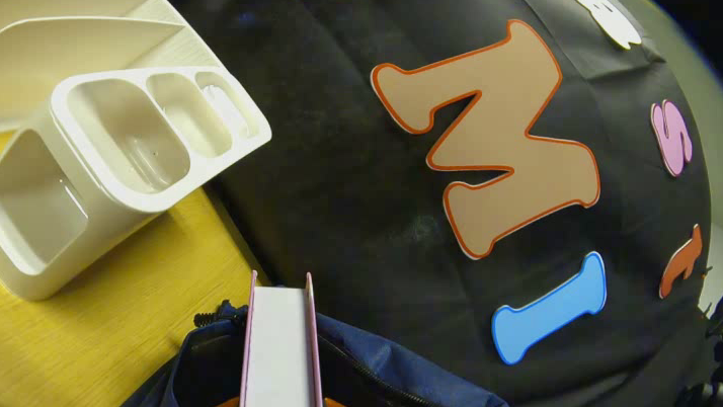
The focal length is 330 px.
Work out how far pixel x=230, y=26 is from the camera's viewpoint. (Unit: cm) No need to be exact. 42 cm
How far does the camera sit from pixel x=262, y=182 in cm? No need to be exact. 47 cm
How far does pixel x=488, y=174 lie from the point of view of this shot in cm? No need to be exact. 46 cm
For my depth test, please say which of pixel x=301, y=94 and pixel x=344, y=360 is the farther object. pixel x=301, y=94
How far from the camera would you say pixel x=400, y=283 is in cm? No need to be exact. 52 cm
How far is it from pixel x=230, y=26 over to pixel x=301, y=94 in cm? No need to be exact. 19 cm
